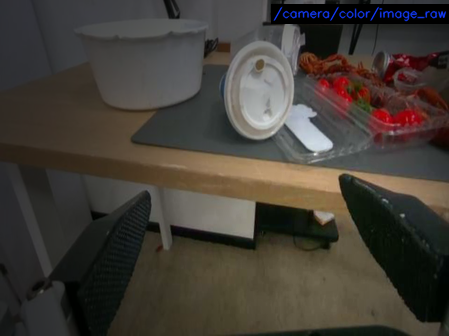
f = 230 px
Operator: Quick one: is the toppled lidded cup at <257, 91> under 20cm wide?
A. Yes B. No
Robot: A
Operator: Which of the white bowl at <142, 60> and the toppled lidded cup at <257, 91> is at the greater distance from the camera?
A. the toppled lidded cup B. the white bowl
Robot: B
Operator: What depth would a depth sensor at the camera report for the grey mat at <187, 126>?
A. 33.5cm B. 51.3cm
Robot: A
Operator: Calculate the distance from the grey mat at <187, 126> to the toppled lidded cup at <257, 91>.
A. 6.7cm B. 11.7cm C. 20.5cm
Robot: B
